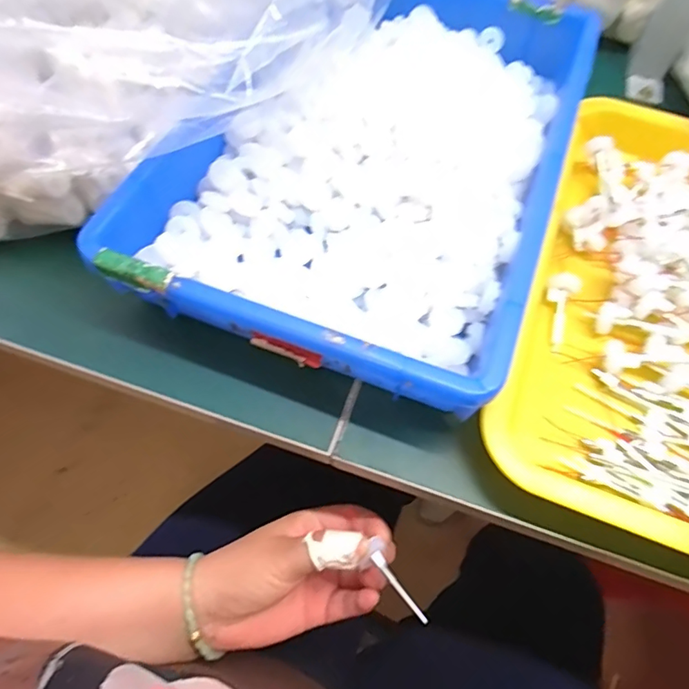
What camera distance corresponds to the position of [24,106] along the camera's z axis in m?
0.293

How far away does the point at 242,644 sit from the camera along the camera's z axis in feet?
1.083

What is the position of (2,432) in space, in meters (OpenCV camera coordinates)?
(-0.830, 0.212, 1.255)

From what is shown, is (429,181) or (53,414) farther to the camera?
(53,414)

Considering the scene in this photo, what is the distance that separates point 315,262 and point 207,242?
71mm

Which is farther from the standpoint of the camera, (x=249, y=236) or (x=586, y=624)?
(x=586, y=624)

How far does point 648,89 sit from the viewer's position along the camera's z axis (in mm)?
439

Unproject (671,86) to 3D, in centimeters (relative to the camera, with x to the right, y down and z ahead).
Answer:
(30.2, -23.9, 44.9)

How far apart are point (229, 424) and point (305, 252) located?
122 millimetres

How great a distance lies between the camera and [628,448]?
0.287m

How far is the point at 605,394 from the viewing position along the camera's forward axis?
1.000ft

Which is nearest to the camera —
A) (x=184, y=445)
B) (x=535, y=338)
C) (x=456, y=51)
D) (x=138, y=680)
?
(x=138, y=680)

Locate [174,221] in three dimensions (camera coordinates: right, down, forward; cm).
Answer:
(-11.0, -8.0, 32.8)

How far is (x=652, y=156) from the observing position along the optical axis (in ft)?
1.265

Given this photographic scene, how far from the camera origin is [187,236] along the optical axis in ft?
1.074

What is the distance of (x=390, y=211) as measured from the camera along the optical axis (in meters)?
0.339

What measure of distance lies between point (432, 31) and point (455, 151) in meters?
0.142

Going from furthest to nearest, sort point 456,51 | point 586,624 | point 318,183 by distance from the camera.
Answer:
1. point 586,624
2. point 456,51
3. point 318,183

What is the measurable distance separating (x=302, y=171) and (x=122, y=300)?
0.491ft

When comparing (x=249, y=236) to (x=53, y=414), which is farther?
(x=53, y=414)

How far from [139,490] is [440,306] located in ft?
2.865

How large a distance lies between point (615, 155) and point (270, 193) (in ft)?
0.861

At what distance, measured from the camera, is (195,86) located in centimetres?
31.0
